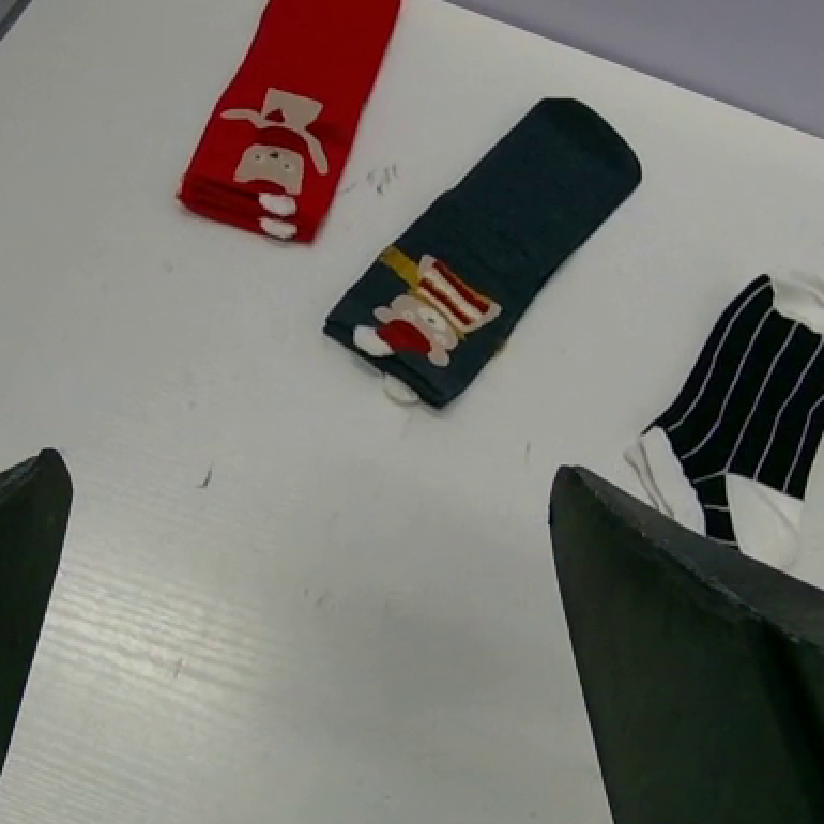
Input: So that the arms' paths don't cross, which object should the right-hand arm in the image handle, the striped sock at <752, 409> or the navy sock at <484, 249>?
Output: the striped sock
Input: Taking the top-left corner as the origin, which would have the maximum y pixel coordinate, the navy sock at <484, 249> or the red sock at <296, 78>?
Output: the navy sock
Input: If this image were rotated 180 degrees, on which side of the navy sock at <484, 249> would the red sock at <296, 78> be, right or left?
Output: right
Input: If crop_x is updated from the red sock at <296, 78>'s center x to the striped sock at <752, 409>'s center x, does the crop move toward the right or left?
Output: right
